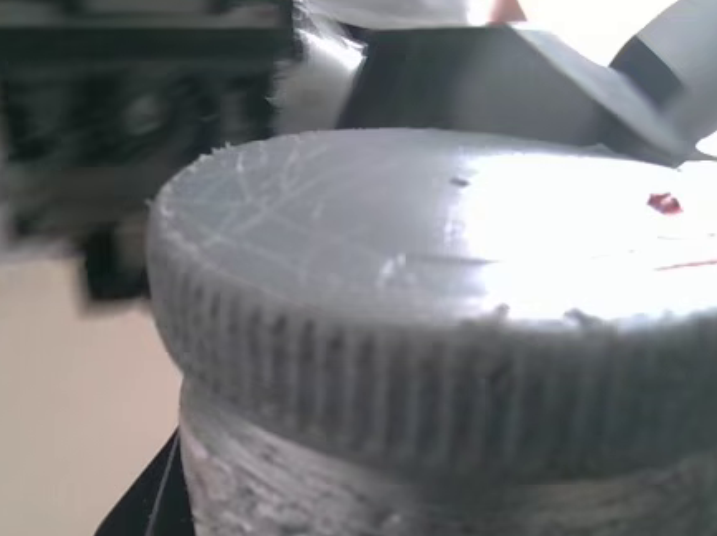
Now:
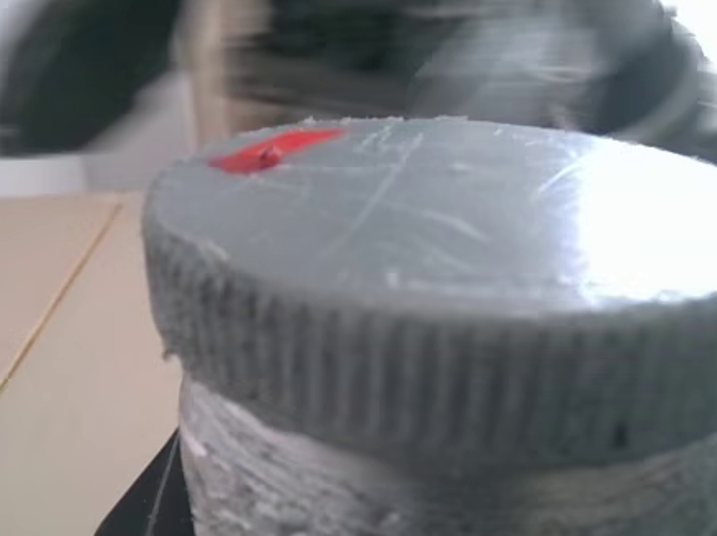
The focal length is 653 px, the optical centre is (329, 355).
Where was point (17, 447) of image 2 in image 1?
out of view
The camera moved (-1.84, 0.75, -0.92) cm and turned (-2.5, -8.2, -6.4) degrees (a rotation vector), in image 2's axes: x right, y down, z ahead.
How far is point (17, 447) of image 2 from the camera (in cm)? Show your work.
In image 1: out of view, so can't triangulate
Depth by eye ~ 36.0 cm
